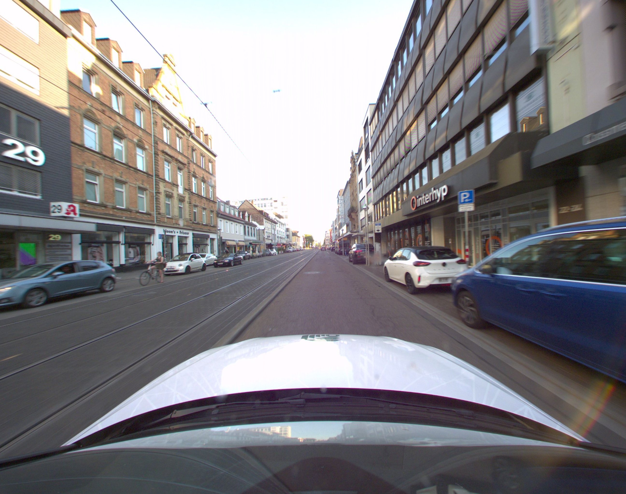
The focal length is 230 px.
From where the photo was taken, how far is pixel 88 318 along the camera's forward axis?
5525 millimetres

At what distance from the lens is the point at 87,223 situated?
48.4 feet

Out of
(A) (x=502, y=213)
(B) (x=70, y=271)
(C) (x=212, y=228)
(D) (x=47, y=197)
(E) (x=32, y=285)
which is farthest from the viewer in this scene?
(C) (x=212, y=228)

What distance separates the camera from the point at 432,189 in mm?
10148

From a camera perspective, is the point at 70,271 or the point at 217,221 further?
the point at 217,221

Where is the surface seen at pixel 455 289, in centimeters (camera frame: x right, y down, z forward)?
(272, 85, 460)

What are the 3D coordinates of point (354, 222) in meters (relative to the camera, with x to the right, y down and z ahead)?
(7.84, -4.73, 49.70)

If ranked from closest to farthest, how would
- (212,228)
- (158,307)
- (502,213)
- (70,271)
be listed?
(158,307), (70,271), (502,213), (212,228)

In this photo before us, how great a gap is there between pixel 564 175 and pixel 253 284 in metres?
10.2

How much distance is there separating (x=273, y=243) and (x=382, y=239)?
149 ft

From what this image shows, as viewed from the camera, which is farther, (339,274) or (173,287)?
(339,274)

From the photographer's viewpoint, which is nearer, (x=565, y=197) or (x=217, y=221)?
(x=565, y=197)

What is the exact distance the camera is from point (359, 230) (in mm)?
41665

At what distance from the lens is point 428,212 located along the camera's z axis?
1163 centimetres

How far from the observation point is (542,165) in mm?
5520

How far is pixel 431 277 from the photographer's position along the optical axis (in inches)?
265

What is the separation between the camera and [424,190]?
11.2 metres

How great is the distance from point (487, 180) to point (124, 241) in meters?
24.4

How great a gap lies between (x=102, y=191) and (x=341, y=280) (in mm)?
19444

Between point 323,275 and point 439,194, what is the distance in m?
6.61

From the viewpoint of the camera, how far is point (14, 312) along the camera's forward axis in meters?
6.87

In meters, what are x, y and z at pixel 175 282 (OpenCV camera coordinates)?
(-6.99, 1.78, 11.57)

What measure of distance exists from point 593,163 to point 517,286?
5.36 m
